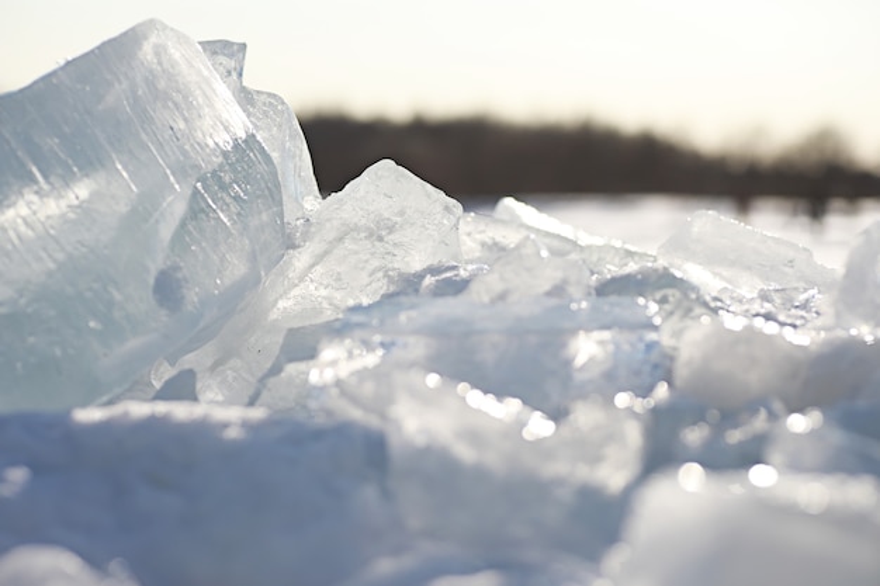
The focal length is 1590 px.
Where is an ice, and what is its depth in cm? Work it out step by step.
Pixel: (740, 257)
Endpoints: (664, 243), (834, 277)
Span in the image = sqrt((834 - 664)^2 + (277 - 243)^2) = 173 px
Real span: about 19.1 cm
Depth = focal length * real span / span in the image = 1590 * 19.1 / 173 = 175.5 cm
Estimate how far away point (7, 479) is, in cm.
109.8
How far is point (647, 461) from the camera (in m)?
1.080
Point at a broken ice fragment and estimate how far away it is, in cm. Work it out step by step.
Pixel: (373, 239)
Endpoints: (279, 304), (443, 193)
Span in the image = sqrt((443 - 279)^2 + (304 - 193)^2) = 198 px
Real span: about 20.1 cm
Depth = focal length * real span / span in the image = 1590 * 20.1 / 198 = 161.4 cm
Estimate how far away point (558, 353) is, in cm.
122.2
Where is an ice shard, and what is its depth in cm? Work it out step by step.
Pixel: (270, 128)
Endpoints: (221, 41), (315, 208)
Span in the image = sqrt((315 - 221)^2 + (208 - 41)^2) = 192 px
Real span: about 20.7 cm
Depth = focal length * real span / span in the image = 1590 * 20.7 / 192 = 171.4 cm
